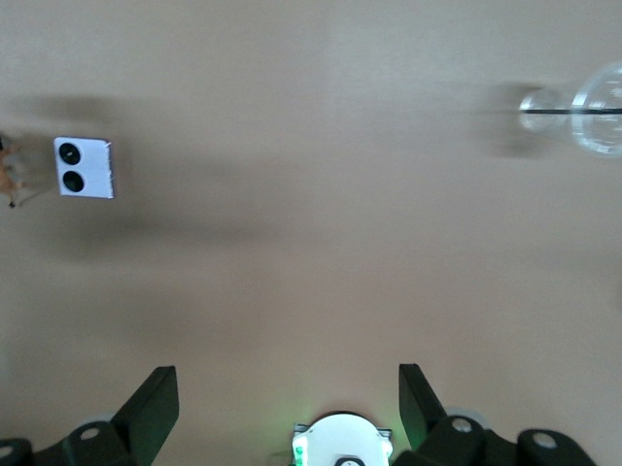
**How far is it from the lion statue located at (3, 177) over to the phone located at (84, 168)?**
4.9 inches

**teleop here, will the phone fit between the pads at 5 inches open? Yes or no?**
yes

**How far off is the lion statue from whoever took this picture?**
21.5 inches

